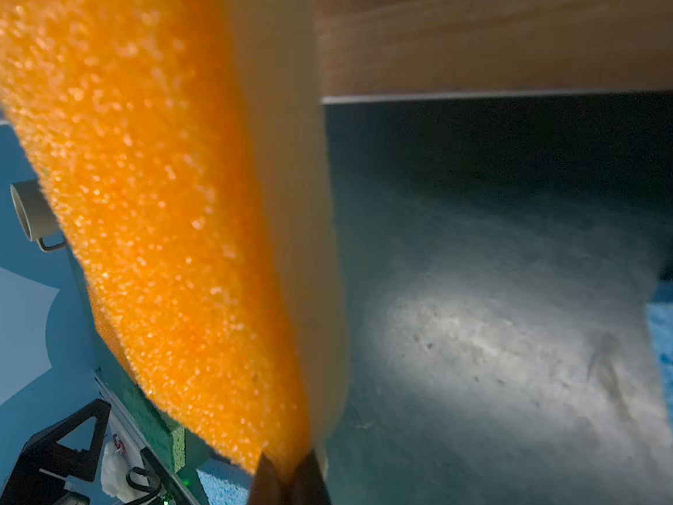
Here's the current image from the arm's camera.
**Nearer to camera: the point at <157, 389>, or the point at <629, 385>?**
The point at <157, 389>.

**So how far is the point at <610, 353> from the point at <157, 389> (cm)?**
About 12.0 centimetres.

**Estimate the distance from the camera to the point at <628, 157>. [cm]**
About 10.2 centimetres.

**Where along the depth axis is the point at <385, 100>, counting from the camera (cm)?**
About 13.3 centimetres.

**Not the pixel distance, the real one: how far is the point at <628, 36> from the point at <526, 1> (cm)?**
About 2.3 centimetres.

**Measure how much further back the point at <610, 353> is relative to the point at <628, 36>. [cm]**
About 2.3 centimetres.

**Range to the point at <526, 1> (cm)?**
About 10.2 centimetres.

